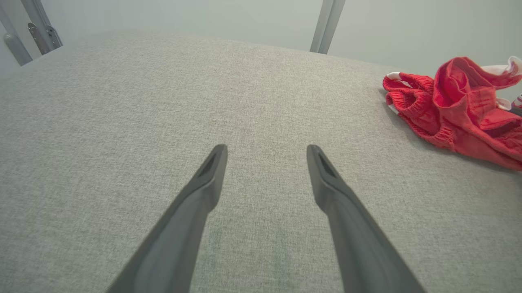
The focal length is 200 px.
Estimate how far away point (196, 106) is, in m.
0.225
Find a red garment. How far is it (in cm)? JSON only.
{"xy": [446, 108], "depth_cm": 19.7}
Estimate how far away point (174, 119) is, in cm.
20.7
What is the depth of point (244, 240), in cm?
14.3
